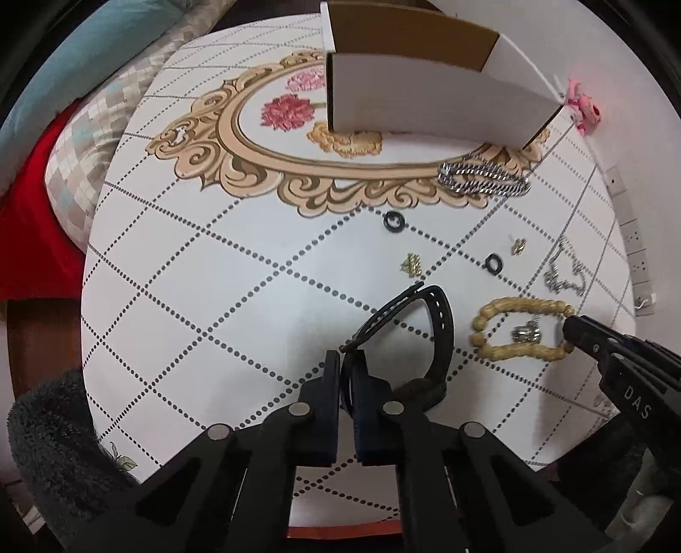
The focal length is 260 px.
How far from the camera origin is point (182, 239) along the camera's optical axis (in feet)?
0.494

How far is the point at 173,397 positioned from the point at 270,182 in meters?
0.156

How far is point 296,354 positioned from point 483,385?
0.388 ft

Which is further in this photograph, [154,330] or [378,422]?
[154,330]

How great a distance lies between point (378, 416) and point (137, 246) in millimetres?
194

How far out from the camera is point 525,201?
6.44 inches

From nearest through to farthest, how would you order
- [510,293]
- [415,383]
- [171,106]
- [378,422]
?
1. [378,422]
2. [415,383]
3. [510,293]
4. [171,106]

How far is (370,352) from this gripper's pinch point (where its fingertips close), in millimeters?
20

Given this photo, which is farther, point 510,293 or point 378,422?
point 510,293

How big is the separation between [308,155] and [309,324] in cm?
11.4

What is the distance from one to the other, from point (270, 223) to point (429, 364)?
0.127m

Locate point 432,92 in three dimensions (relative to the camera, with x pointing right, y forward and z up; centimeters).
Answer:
(5.9, 12.7, 12.8)

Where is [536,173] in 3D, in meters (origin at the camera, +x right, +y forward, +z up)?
(0.174, 0.170, 0.104)

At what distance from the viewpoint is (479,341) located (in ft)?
0.469

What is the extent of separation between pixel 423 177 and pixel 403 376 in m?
0.131

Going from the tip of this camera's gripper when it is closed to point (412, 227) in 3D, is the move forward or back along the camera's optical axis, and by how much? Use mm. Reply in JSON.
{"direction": "forward", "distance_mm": 25}

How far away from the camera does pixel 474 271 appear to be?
0.499 ft

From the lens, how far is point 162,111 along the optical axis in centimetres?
17.3

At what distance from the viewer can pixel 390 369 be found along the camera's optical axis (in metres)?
0.141

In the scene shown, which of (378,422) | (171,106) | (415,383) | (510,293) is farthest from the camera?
(171,106)

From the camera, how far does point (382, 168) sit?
0.532 feet

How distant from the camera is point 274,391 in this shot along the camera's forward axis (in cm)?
13.7

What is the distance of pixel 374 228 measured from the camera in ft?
0.507

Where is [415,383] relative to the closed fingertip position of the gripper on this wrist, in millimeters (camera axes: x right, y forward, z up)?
(38, -6, -14)

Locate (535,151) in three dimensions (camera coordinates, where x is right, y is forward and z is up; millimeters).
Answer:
(187, 175, 133)

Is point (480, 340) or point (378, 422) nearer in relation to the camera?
point (378, 422)

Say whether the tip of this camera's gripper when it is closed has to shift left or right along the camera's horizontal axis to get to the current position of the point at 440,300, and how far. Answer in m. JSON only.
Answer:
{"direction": "right", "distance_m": 0.056}
